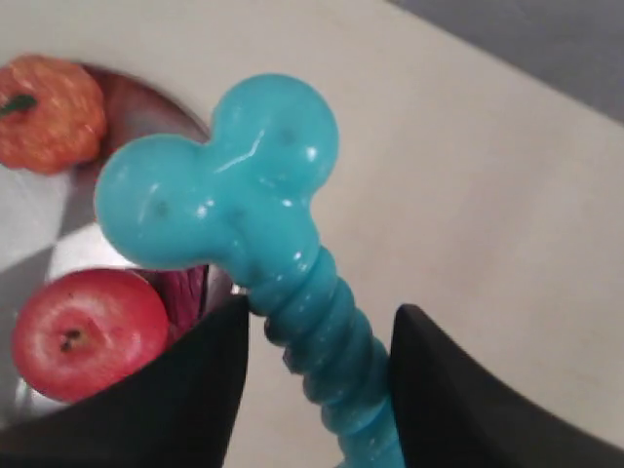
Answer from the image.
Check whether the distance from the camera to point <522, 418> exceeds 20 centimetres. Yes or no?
no
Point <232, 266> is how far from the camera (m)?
about 0.106 metres
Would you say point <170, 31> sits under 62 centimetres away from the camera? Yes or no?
yes
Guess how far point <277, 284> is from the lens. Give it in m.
about 0.106 metres
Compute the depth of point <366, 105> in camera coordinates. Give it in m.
about 0.368 metres
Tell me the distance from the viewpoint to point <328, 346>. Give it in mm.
about 108 millimetres
